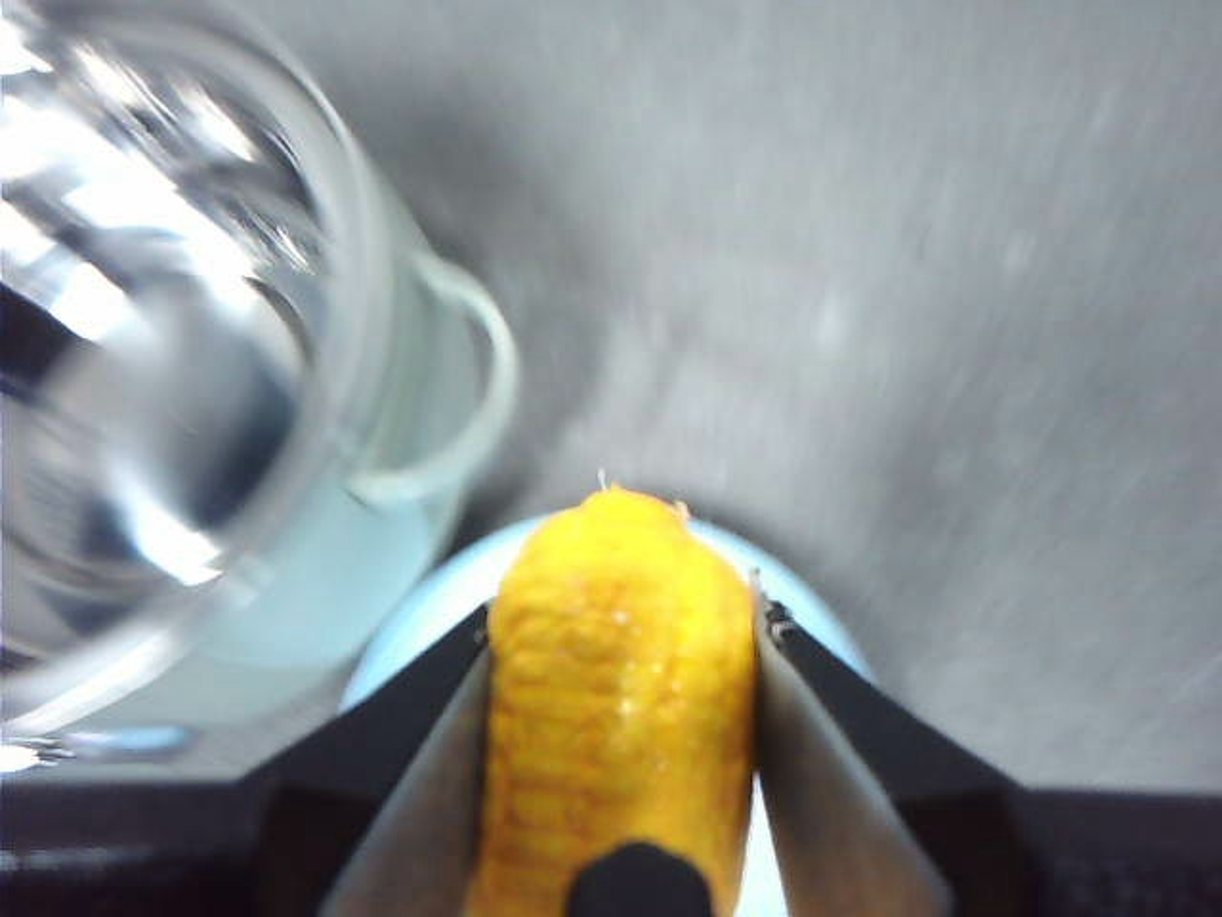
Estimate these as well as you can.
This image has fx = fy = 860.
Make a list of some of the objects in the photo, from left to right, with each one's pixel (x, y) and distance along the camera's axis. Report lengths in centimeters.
- metal pot: [247, 404]; 32.7 cm
- light blue plate: [470, 577]; 32.0 cm

